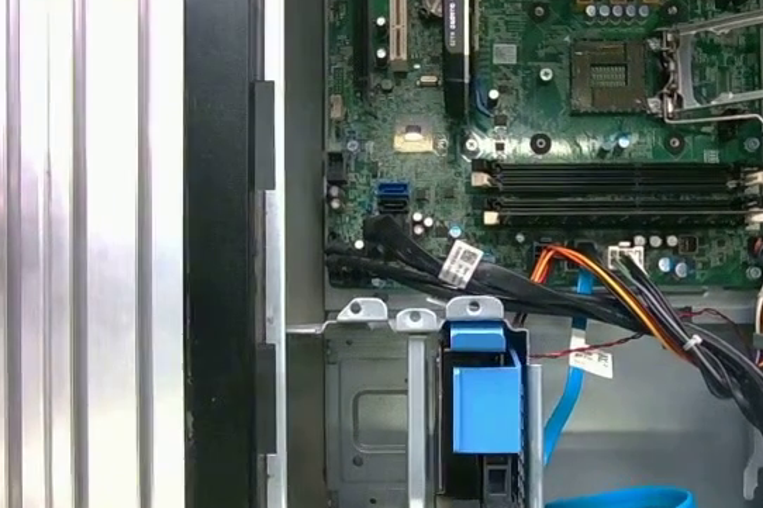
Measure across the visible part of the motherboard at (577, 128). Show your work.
Physical size: about 24.2 cm
Opposite edges: (328, 128), (760, 128)
Apparent size = 760 - 328 = 432 px
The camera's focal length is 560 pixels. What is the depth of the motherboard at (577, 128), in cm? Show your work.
Depth = focal length * physical size / apparent size = 560 * 24.2 / 432 = 31.4 cm
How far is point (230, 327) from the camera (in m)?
0.155
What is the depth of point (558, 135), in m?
0.313
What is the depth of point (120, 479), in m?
0.332
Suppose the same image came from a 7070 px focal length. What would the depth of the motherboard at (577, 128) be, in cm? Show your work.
Depth = focal length * physical size / apparent size = 7070 * 24.2 / 432 = 396.1 cm
